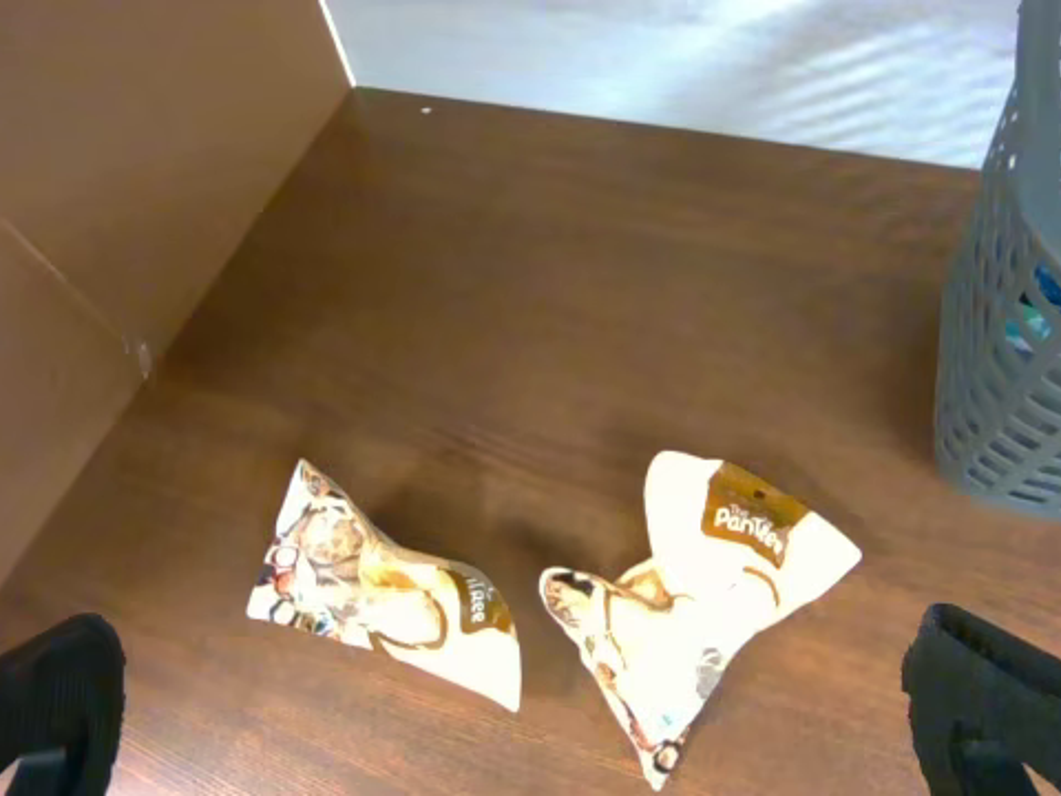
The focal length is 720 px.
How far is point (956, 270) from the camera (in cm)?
52.1
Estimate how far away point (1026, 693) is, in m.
0.076
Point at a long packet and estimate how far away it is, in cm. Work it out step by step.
Location: (754, 553)
Endpoints: (597, 685), (770, 486)
Span in pixels = sqrt((770 - 597)^2 + (685 - 486)^2) = 264 px
Actual span ≈ 17.6 cm
Depth = focal length * actual span / span in pixels = 720 * 17.6 / 264 = 48.0 cm
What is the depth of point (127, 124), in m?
0.592
